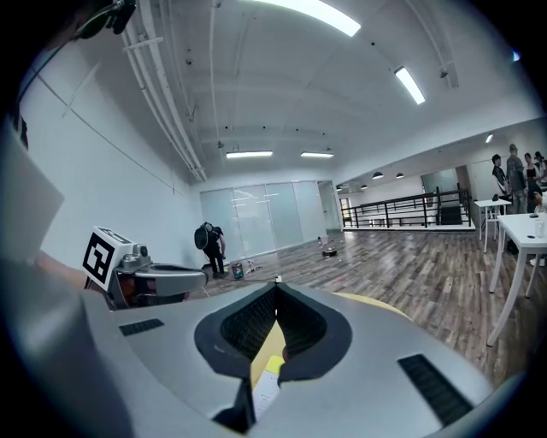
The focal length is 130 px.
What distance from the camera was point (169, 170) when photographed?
7.168 ft

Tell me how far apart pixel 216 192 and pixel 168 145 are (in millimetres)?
1963

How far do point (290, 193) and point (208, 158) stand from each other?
3.056 m

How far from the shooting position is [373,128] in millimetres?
3113

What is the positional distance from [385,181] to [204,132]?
655.0cm

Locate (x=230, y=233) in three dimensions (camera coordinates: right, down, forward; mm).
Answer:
(-1469, 360, 3949)

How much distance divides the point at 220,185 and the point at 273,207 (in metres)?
1.908

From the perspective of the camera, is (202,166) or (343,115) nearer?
(343,115)

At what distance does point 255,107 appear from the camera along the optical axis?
2428mm

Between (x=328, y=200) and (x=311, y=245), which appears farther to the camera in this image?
(x=328, y=200)

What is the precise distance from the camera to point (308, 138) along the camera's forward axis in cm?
382.1

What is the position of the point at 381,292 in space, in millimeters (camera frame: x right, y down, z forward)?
(1259, 846, 1188)

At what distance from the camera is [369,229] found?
14.142 ft

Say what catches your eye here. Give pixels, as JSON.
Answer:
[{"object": "book", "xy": [266, 387]}]

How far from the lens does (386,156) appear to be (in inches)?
122.41

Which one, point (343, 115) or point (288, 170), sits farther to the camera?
point (288, 170)

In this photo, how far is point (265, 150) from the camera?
3.099m

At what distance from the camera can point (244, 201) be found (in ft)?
13.539
